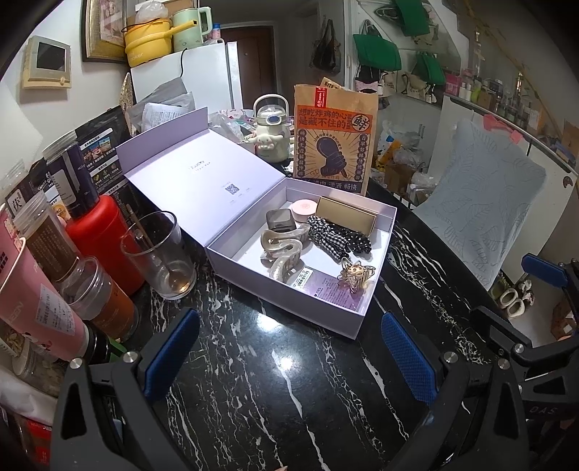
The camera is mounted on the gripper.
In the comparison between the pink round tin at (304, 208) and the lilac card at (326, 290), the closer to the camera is the lilac card.
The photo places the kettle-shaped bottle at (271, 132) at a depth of 52.7 cm.
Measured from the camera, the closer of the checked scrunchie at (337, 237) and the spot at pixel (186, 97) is the checked scrunchie at (337, 237).
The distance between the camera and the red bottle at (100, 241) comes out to 22.2 cm.
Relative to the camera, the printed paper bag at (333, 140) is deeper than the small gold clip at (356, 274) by 10.5 cm.
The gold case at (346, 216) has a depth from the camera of 35.2 cm.
